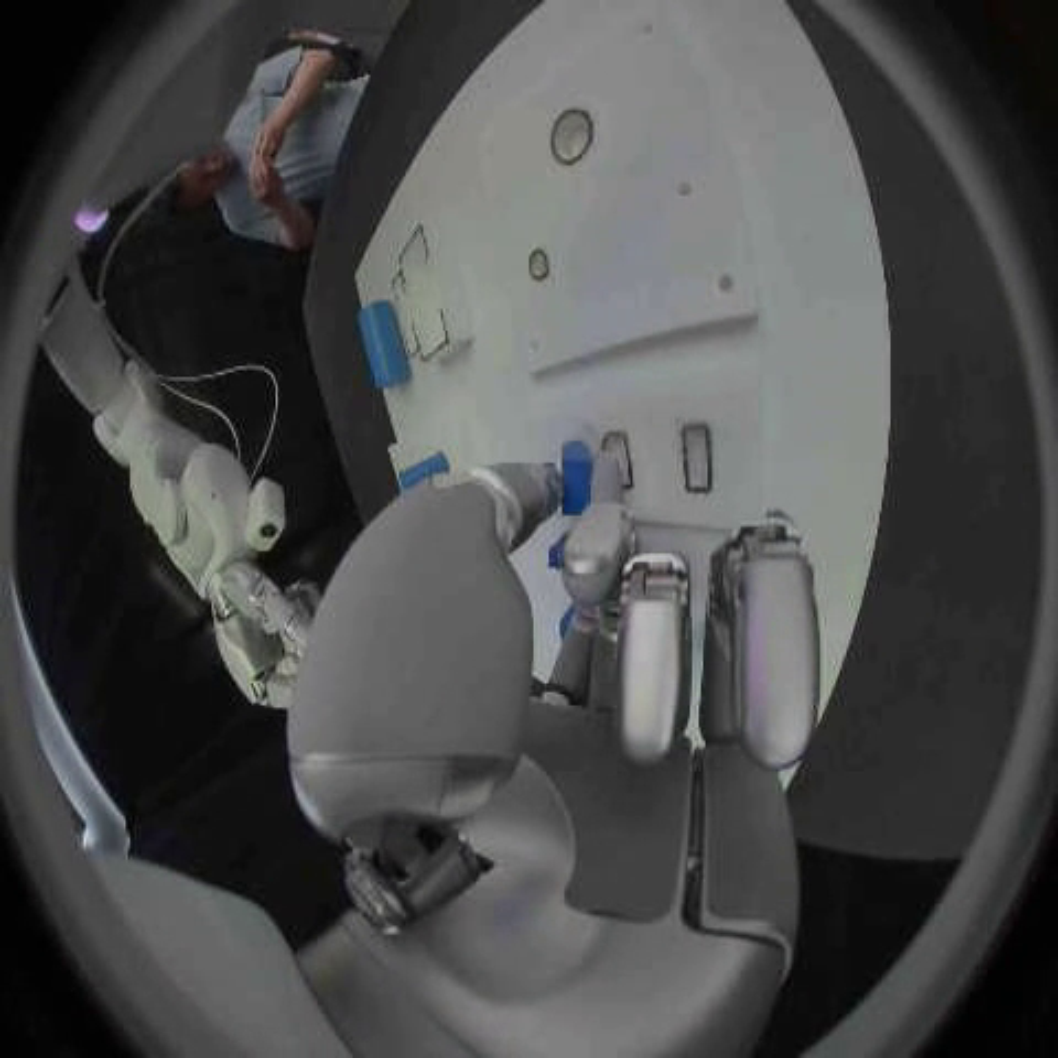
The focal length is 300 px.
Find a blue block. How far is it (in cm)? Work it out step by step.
Location: (380, 329)
Edge pixels: (372, 303), (394, 384)
Apparent size = √((394 − 372)² + (384 − 303)²) = 84 px
Real size ≈ 6.3 cm
Distance = focal length × real size / apparent size = 300 × 6.3 / 84 = 22.5 cm
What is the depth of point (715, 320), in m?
0.09
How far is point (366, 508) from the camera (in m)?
0.49
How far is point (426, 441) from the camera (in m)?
0.25
